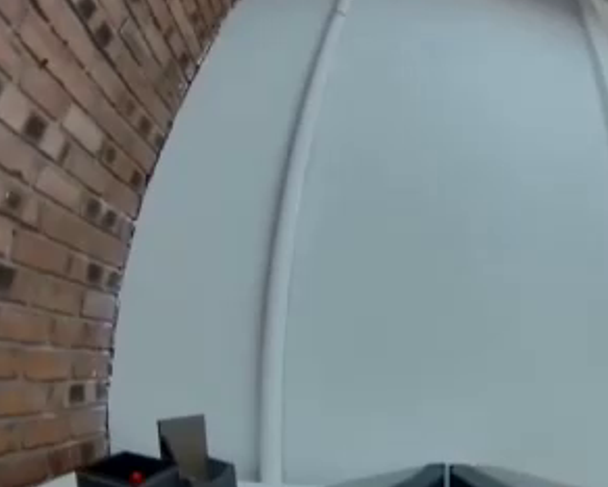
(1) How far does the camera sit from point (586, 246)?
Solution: 22.2 in.
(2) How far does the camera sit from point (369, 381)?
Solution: 22.4 in.
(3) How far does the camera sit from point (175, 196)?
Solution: 31.3 in.
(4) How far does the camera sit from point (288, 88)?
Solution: 33.5 in.
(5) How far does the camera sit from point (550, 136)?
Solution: 27.0 in.
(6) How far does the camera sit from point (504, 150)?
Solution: 27.2 in.
